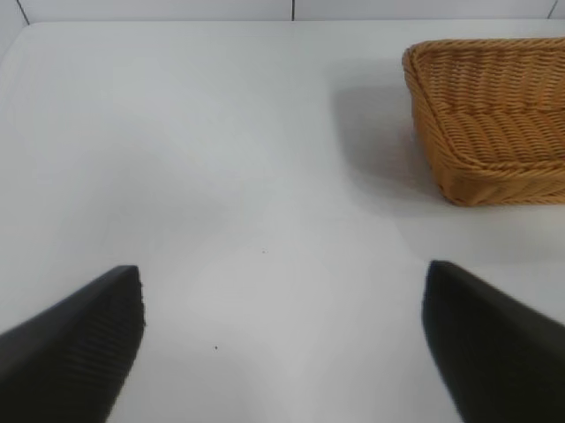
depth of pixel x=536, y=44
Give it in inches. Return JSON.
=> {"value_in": 19.6}
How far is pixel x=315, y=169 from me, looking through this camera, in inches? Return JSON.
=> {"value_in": 19.0}
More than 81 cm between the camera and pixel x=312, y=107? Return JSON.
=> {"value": false}
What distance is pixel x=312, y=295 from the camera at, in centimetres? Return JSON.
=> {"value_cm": 38.3}
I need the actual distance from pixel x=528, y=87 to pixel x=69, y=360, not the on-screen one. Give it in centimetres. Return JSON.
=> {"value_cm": 56.0}
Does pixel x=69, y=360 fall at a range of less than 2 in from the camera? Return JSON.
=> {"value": false}
